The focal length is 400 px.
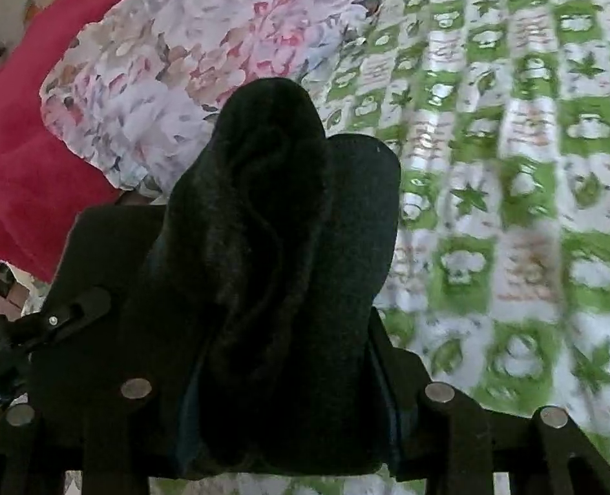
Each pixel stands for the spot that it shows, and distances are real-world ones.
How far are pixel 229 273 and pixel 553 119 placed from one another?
0.21 metres

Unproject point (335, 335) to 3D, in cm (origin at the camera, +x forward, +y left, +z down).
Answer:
(10.0, -0.8, 2.3)

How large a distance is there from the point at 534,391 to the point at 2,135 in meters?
0.65

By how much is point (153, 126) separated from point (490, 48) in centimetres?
37.6

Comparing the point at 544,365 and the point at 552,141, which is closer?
the point at 544,365

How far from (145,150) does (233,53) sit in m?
0.16

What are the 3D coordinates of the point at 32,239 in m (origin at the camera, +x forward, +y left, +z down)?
(0.441, 0.362, -0.003)

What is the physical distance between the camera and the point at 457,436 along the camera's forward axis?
0.07 metres

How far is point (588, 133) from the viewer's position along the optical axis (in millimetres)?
178

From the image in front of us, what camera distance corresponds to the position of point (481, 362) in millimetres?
172

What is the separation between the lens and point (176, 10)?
40.8 centimetres

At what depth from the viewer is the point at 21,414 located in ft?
0.21

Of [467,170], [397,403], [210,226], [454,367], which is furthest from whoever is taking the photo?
[467,170]

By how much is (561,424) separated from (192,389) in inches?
3.27

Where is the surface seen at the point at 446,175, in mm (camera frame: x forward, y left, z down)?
(237, -90, -44)

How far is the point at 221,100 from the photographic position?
0.42 m

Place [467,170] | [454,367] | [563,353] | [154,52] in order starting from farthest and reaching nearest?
1. [154,52]
2. [467,170]
3. [454,367]
4. [563,353]

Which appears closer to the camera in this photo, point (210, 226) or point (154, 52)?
point (210, 226)

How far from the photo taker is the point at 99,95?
0.43 metres

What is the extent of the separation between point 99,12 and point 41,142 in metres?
0.20

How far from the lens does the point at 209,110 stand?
42.5cm

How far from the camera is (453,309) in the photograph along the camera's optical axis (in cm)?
19.6

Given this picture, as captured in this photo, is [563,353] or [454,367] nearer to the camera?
[563,353]
